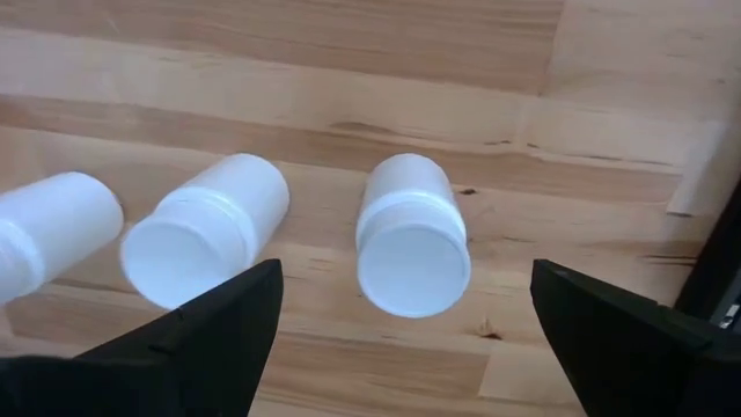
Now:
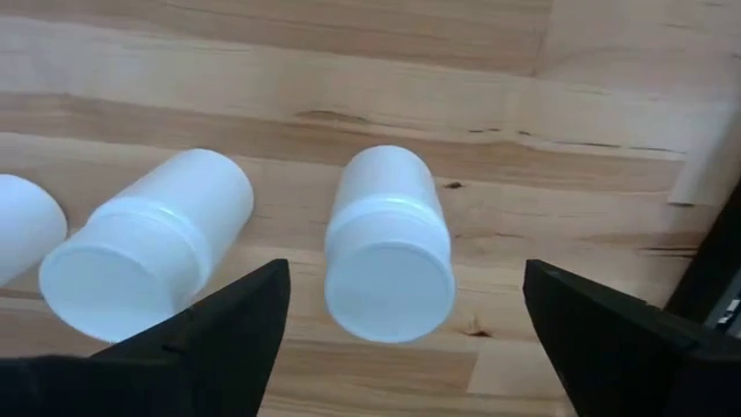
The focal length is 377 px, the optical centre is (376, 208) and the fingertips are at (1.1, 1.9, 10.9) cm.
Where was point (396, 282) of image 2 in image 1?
[420, 260]
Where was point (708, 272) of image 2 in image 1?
[708, 279]
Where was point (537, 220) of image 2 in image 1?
[545, 226]
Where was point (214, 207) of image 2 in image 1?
[260, 201]
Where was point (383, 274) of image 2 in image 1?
[408, 253]
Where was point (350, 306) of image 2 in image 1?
[379, 280]
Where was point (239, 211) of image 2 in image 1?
[278, 207]
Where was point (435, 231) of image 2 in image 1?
[453, 219]
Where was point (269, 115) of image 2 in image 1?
[306, 125]
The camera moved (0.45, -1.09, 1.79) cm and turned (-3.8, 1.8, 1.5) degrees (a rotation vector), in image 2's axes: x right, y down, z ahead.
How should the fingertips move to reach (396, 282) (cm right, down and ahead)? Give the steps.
Match in image 1: (420, 260)
Lens distortion: small
With the camera's turn undone = (420, 260) rotated by (3.8, -1.8, -1.5) degrees = (409, 234)
Shift in y = 234 - 282 = -48 px
Pixels from centre = 234 - 208 = 26 px
Depth = (focal length · move down - pixels from centre · move ahead) / shift = (377 · (-1.09) - 26 · 1.79) / (-48) = (-410.93 - 46.54) / (-48) = -457.47 / (-48) = 9.5 cm
Right of the camera = (x - centre x) · depth / focal length = (396 - 376) · 9.5 / 377 = 0.5 cm
Down from the camera = (y - centre y) · depth / focal length = (282 - 208) · 9.5 / 377 = 1.9 cm
Offset = (right, down, depth) - fingertips = (0.5, 1.9, 9.5) - (1.1, 1.9, 10.9) = (-0.6, 0.0, -1.4) cm
Would closing now pinch that exact spot? yes
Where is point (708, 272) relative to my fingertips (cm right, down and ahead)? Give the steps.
Match in image 1: (708, 279)
Lens distortion: small
With the camera's turn undone = (708, 279) rotated by (3.8, -1.8, -1.5) degrees = (686, 244)
Shift in y = 244 - 272 = -28 px
Pixels from centre = 244 - 208 = 36 px
Depth = (focal length · move down - pixels from centre · move ahead) / shift = (377 · (-1.09) - 36 · 1.79) / (-28) = (-410.93 - 64.44) / (-28) = -475.37 / (-28) = 17.0 cm
Right of the camera = (x - centre x) · depth / focal length = (708 - 376) · 17.0 / 377 = 15.0 cm
Down from the camera = (y - centre y) · depth / focal length = (272 - 208) · 17.0 / 377 = 2.9 cm
Offset = (right, down, depth) - fingertips = (15.0, 2.9, 17.0) - (1.1, 1.9, 10.9) = (13.9, 1.0, 6.1) cm
Would closing now pinch that exact spot? no
